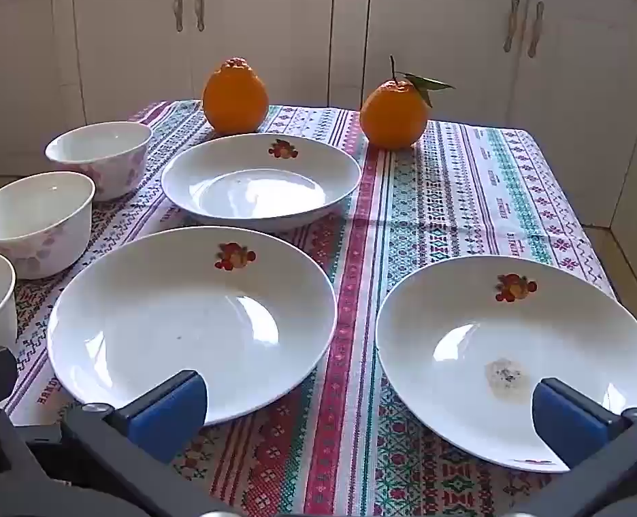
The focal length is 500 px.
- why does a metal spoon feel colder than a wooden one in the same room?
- metal conducts heat away from your hand faster than wood does.
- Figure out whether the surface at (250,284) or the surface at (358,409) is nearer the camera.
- the surface at (358,409)
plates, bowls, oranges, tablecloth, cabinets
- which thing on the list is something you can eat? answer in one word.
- oranges
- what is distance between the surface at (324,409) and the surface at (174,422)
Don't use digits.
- one hundred seventy-four millimetres
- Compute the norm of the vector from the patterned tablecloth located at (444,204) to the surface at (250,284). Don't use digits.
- two hundred twenty-eight millimetres
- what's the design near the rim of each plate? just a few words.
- a small red and orange motif
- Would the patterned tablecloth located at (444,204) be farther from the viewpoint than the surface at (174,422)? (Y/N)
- Y
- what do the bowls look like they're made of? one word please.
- ceramic
